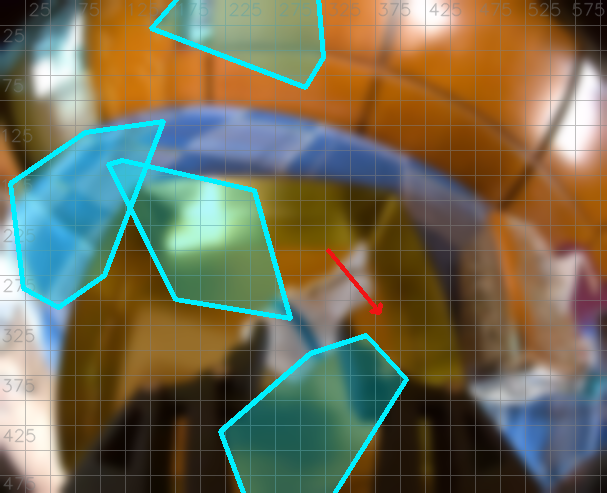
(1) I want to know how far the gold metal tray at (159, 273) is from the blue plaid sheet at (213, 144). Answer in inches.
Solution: Somewhere around 9.7 inches.
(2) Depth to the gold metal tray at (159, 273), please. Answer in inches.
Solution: That's 7.5 inches.
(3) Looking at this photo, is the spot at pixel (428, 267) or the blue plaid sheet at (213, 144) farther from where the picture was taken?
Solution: That would be the blue plaid sheet at (213, 144).
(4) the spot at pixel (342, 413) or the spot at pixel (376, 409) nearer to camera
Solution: The spot at pixel (376, 409) is closer to the camera.
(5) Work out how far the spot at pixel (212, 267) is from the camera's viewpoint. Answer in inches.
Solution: The spot at pixel (212, 267) sits about 8.0 inches away.
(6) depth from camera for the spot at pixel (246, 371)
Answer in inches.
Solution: Roughly 3.0 inches from the viewpoint.
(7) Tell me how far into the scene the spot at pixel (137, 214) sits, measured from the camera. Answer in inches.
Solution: Close to 7.7 inches.
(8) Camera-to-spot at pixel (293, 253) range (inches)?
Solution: About 8.8 inches from the camera.
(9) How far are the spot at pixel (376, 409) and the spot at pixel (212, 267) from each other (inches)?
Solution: Best guess: 7.1 inches.
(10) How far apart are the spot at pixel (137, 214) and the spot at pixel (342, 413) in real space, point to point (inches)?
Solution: roughly 10.4 inches
